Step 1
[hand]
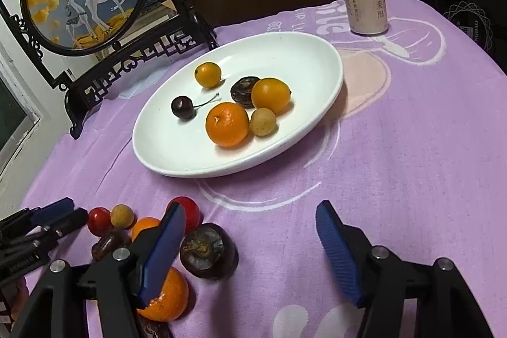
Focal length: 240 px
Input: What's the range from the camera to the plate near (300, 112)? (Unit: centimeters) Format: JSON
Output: {"result_cm": 23.3}
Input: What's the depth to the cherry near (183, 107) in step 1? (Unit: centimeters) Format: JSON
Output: {"result_cm": 28.4}
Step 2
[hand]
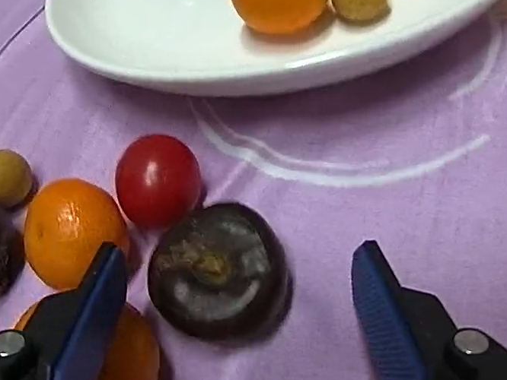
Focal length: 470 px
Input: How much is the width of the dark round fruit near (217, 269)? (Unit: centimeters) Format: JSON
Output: {"result_cm": 3.9}
